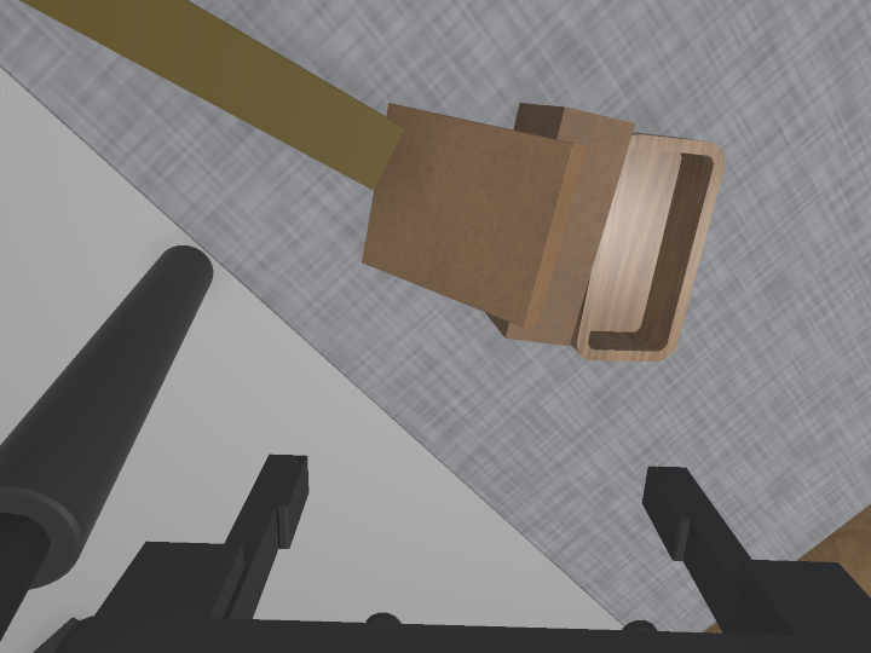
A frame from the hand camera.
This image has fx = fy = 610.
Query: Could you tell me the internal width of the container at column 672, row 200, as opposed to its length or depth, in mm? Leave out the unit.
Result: 61
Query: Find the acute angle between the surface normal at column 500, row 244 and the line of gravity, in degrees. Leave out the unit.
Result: 47
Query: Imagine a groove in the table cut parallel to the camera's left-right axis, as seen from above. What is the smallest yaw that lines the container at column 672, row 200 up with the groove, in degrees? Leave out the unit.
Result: 84
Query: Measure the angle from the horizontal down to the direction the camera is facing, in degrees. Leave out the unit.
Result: 66
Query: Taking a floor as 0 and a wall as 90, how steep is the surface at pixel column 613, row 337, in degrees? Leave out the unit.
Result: 89
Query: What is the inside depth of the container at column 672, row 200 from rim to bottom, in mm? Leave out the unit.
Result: 37
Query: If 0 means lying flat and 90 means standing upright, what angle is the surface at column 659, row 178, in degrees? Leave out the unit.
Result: 0
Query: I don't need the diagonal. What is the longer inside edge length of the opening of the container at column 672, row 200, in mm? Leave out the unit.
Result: 136
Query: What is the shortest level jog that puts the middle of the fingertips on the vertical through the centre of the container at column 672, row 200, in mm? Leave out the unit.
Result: 184
